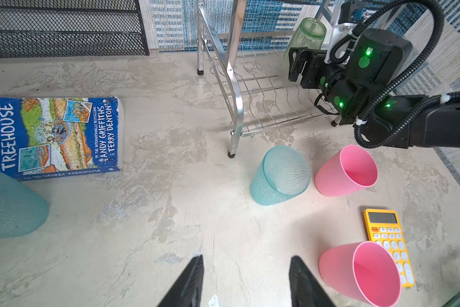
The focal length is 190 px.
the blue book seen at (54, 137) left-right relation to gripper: left
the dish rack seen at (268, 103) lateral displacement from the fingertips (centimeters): right 6.6
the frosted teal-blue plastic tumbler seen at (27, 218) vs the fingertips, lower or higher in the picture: higher
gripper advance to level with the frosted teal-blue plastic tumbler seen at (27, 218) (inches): 5.4
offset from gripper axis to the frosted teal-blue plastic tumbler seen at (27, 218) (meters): left 0.301, down 0.095
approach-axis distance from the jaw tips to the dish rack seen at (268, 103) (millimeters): 440
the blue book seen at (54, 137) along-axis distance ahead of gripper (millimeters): 236
